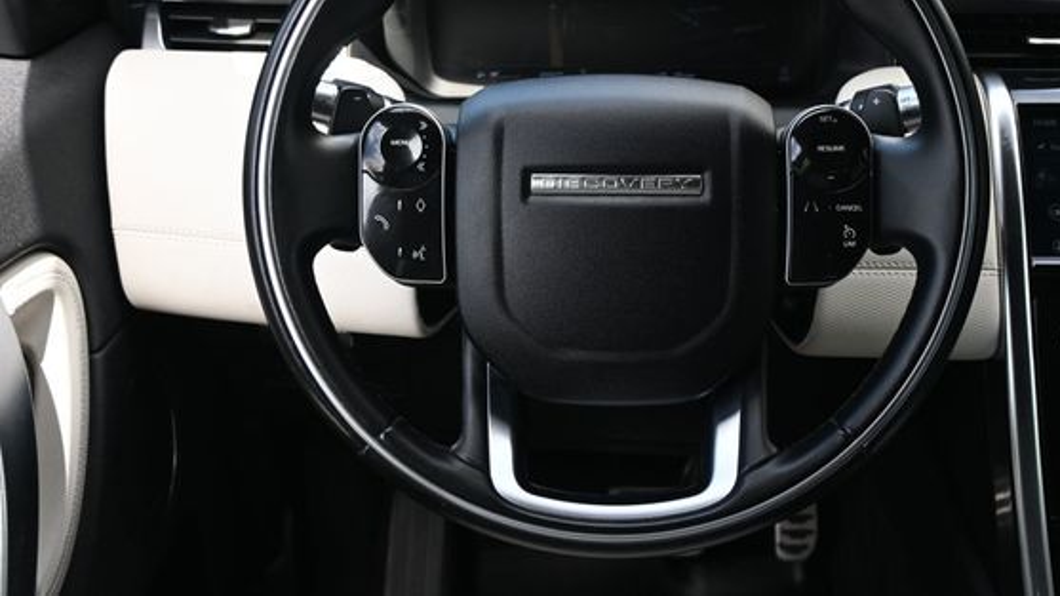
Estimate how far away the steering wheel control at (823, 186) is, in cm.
71.6
